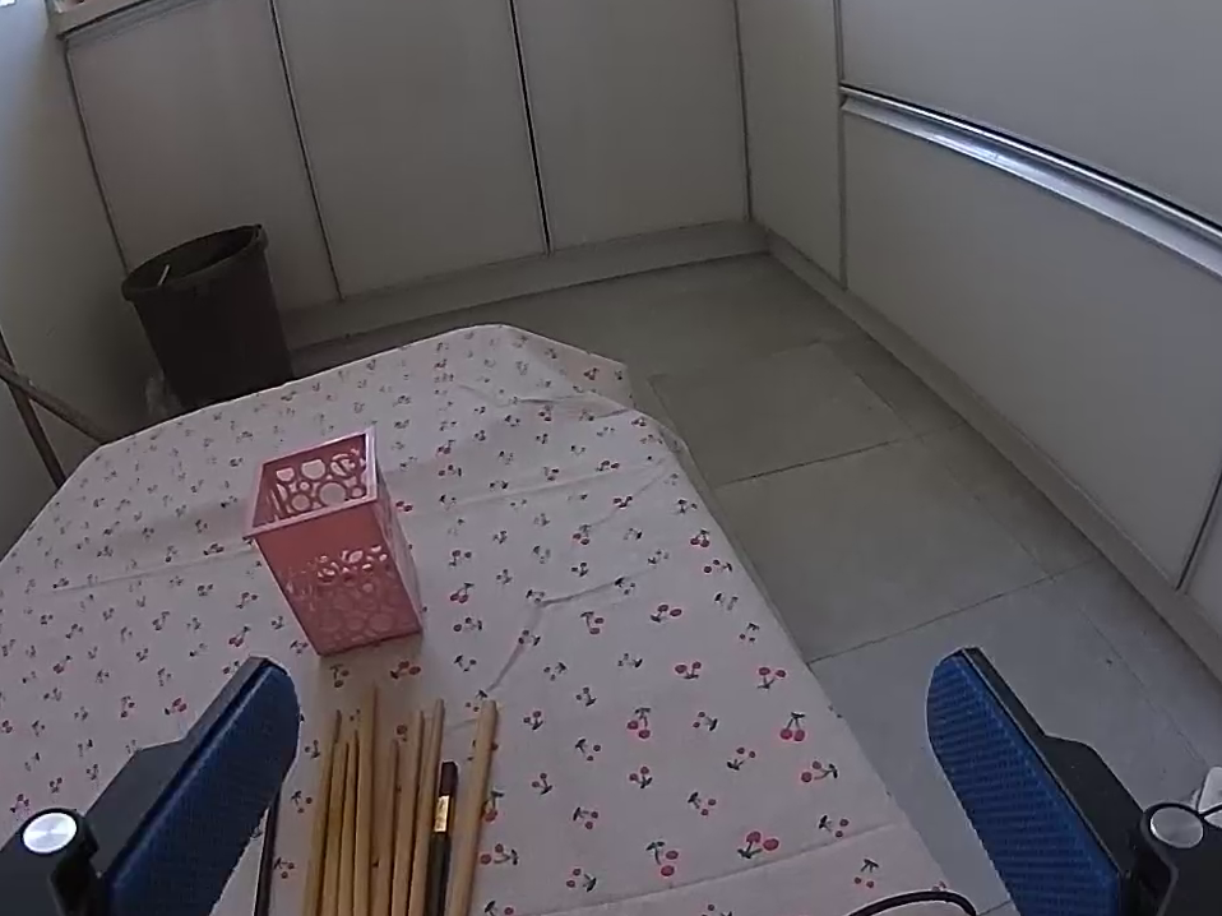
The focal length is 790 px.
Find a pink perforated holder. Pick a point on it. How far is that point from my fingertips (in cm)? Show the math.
Where the fingertips would meet: pixel (620, 665), depth ≈ 12.9 cm
Pink perforated holder: pixel (325, 528), depth ≈ 39.4 cm
Ahead = object depth - fingertip depth = 39.4 - 12.9 = 26.5 cm
Right of the fingertips ≈ -15.3 cm
Down from the fingertips ≈ 0.6 cm
Straight-line distance = sqrt(ahead^2 + right^2 + down^2) = sqrt(26.5^2 + (-15.3)^2 + 0.6^2) = 30.6 cm
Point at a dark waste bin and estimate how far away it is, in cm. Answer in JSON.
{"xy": [206, 309], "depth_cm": 107.0}
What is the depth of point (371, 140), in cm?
126.0
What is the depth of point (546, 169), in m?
1.368
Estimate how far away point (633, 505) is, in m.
0.526
